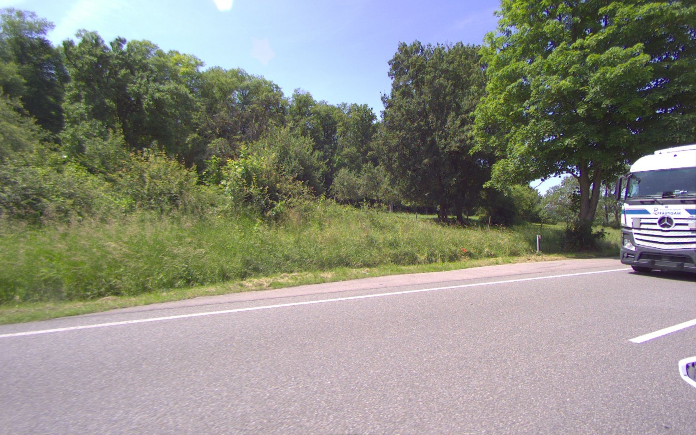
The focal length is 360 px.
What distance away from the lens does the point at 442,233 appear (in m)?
17.7

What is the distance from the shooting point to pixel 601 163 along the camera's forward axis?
65.5 feet

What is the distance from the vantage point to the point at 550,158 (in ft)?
62.6

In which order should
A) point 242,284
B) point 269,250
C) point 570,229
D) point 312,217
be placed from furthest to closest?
point 570,229
point 312,217
point 269,250
point 242,284

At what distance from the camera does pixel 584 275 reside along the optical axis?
9930mm

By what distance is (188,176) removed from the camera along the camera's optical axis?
12.9 meters

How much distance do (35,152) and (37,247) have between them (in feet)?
17.8

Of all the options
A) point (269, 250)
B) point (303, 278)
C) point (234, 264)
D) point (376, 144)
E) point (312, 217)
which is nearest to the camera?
point (303, 278)

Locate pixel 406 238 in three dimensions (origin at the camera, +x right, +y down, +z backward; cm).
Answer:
(248, 80, -1584)

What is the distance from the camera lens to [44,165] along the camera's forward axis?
10.1 meters

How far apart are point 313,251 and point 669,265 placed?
41.3ft

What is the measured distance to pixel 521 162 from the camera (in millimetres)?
18855

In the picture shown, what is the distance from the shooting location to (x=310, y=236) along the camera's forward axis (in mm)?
13021

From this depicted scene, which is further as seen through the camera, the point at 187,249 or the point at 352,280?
the point at 187,249

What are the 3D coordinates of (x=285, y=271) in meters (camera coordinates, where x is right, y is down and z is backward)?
(-1.68, 1.28, -9.25)

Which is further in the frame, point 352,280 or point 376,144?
point 376,144

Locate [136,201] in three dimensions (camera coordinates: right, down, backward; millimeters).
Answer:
(-6244, -536, -10429)

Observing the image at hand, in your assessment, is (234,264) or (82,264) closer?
(82,264)

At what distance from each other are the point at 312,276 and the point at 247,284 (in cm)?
164

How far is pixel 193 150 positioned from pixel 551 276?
50652mm

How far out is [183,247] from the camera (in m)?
9.75

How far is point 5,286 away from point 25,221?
2.34 m

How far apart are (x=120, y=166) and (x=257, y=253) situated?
563 centimetres
